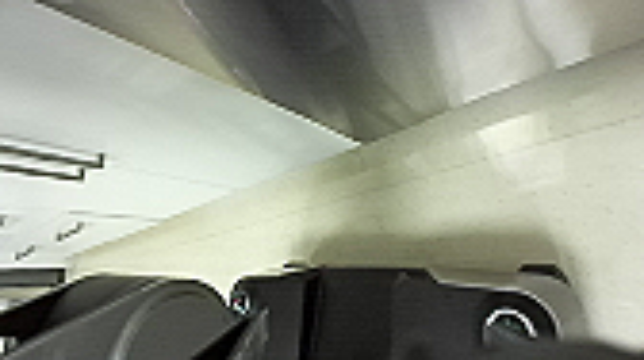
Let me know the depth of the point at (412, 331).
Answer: about 537mm
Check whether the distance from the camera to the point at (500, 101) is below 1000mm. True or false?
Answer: true
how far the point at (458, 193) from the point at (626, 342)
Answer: about 383mm
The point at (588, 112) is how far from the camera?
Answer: about 677mm
